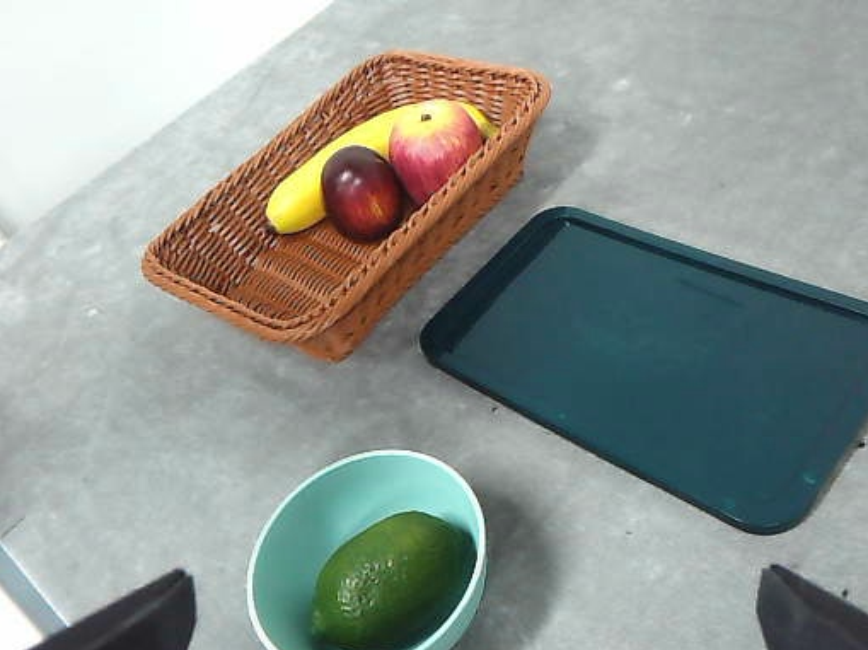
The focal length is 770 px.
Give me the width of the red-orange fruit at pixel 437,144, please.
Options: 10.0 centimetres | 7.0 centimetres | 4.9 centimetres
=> 7.0 centimetres
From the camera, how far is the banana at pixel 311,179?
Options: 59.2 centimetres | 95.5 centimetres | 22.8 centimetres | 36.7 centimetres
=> 59.2 centimetres
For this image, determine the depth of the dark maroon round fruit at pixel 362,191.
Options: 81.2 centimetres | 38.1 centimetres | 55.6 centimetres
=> 55.6 centimetres
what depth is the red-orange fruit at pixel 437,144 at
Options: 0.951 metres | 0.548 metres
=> 0.548 metres
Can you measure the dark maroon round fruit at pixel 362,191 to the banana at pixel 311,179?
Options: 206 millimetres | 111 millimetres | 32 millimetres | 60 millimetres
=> 60 millimetres
